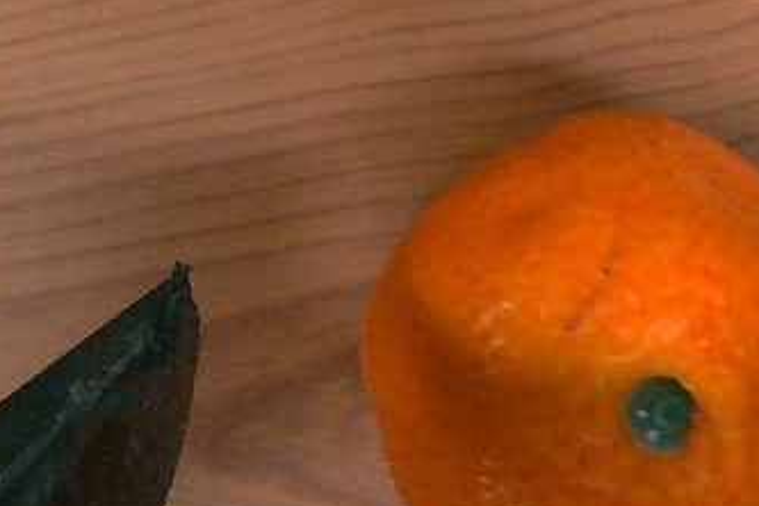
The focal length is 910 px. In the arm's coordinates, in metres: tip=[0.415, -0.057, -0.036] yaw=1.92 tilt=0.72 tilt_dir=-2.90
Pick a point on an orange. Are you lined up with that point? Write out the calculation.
Orange: pixel (609, 343)
Spot straight below the gripper: (568, 316)
Error right in the picture ≈ 0.004 m
Error up in the picture ≈ -0.003 m
Picture right, in the arm's axes = (cos(yaw), sin(yaw)) = (cos(1.92), sin(1.92)) = (-0.342, 0.940)
Picture up, in the arm's axes = (-sin(yaw), cos(yaw)) = (-0.940, -0.342)
Move = error right × picture right + error up × picture up = 0.004 × (-0.342, 0.940) + (-0.003) × (-0.940, -0.342) = (0.001, 0.005) m
Target = tip + move = (0.415, -0.057) + (0.001, 0.005) = (0.416, -0.052) m
Length of the move = √(0.001² + 0.005²) = 0.005 m
Lined up (within 0.02 m)? 0.005 < 0.02, so yes
